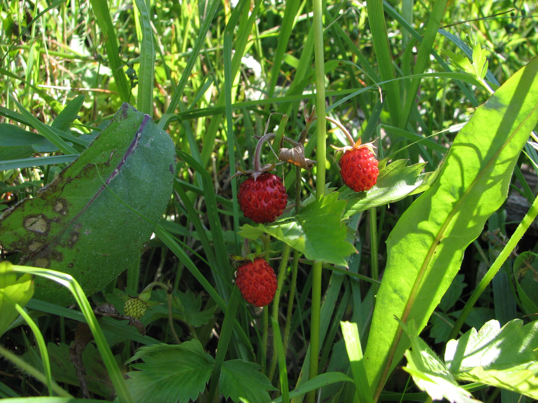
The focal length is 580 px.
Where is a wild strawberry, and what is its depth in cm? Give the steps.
Location: (358, 165)
Edges: (349, 135), (364, 191)
Apparent size = √((364 - 349)² + (191 - 135)²) = 58 px
True size ≈ 1.5 cm
Depth = focal length · true size / apparent size = 580 · 1.5 / 58 = 15.0 cm
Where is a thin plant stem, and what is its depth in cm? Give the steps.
Location: (277, 303)
Edges: (269, 379), (285, 244)
Apparent size = √((285 - 269)² + (379 - 244)²) = 136 px
True size ≈ 3.8 cm
Depth = focal length · true size / apparent size = 580 · 3.8 / 136 = 16.2 cm
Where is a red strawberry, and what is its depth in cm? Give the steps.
Location: (262, 197)
Edges: (243, 213), (281, 182)
Apparent size = √((281 - 243)² + (213 - 182)²) = 49 px
True size ≈ 1.3 cm
Depth = focal length · true size / apparent size = 580 · 1.3 / 49 = 15.4 cm
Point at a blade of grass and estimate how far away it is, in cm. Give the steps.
Location: (44, 130)
Edges: (10, 96), (77, 153)
Apparent size = √((77 - 10)² + (153 - 96)²) = 88 px
True size ≈ 2.6 cm
Depth = focal length · true size / apparent size = 580 · 2.6 / 88 = 17.1 cm
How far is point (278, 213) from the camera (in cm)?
15.0
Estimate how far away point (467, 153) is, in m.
0.16
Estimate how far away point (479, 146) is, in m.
0.16
